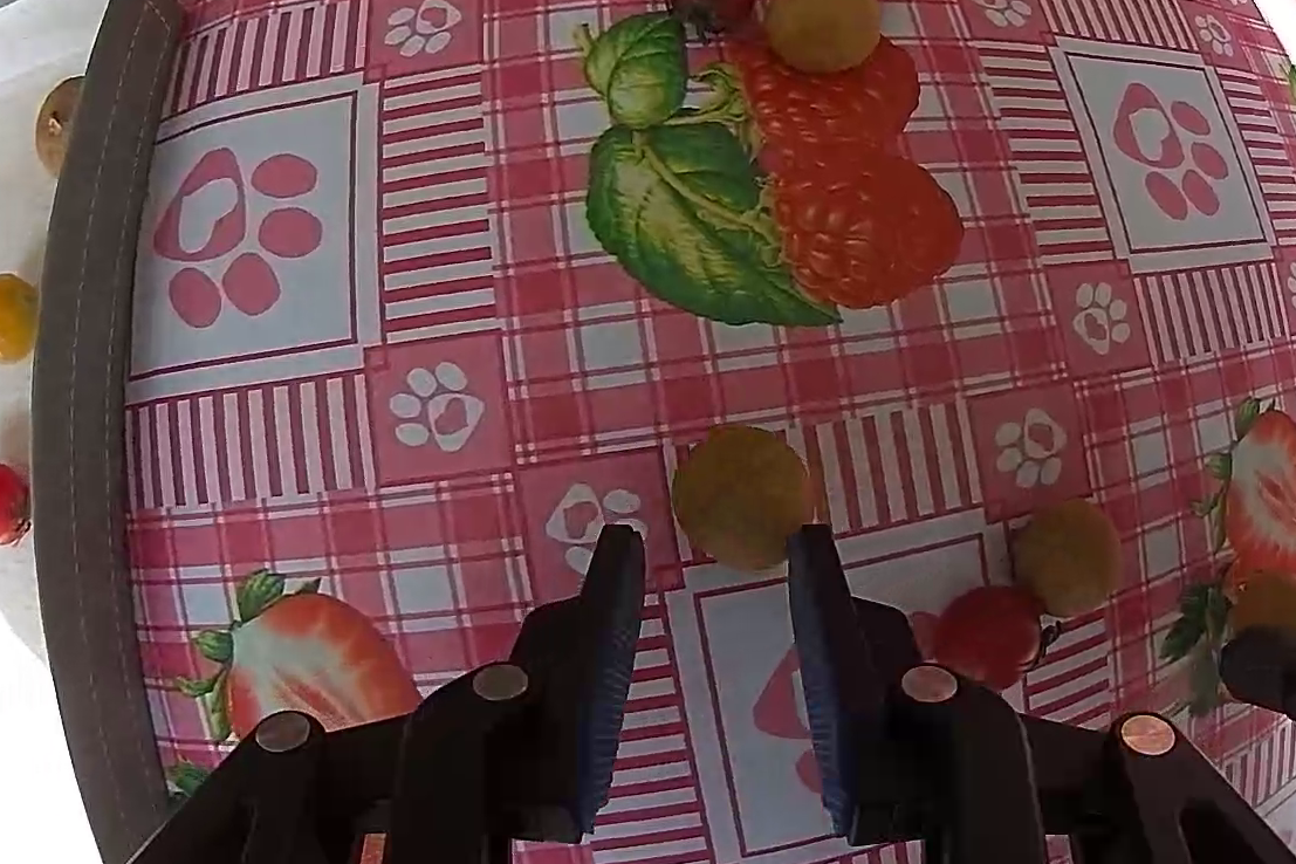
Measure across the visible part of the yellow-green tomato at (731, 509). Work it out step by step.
Physical size: about 2.7 cm
Endpoints: (703, 554), (779, 436)
Size in the image = sqrt((779 - 703)^2 + (554 - 436)^2) = 140 px
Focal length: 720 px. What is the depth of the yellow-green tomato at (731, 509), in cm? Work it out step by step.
Distance = focal length * physical size / size in the image = 720 * 2.7 / 140 = 13.9 cm
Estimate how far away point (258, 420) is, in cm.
13.3
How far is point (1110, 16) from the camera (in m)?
0.187
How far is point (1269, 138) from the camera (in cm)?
18.9
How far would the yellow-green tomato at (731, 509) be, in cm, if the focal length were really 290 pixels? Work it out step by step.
Distance = focal length * physical size / size in the image = 290 * 2.7 / 140 = 5.6 cm
